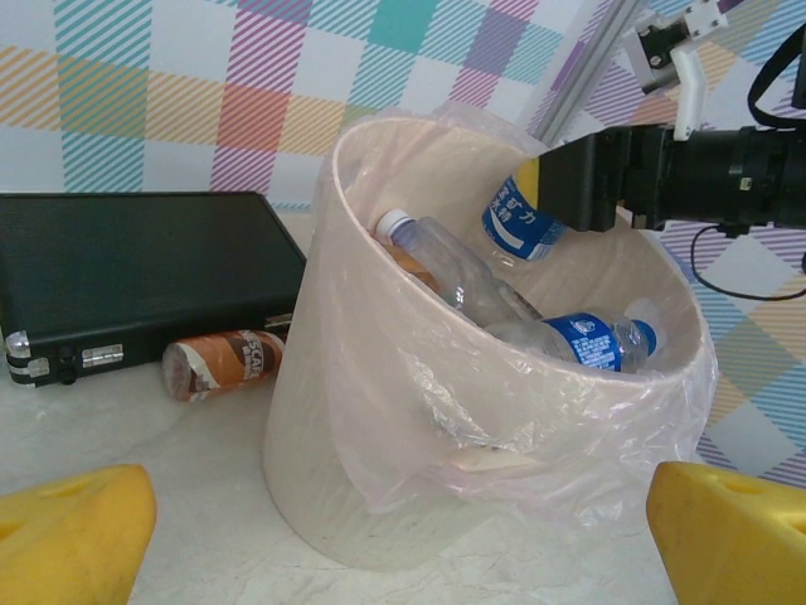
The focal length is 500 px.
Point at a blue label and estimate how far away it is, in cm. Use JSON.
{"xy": [519, 227], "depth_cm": 39.4}
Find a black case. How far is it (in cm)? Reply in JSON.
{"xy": [113, 276], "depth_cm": 45.8}
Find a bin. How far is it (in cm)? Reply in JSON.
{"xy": [393, 390], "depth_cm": 24.9}
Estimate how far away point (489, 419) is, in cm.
23.4
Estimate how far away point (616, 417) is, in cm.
23.7
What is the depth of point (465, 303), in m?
0.374
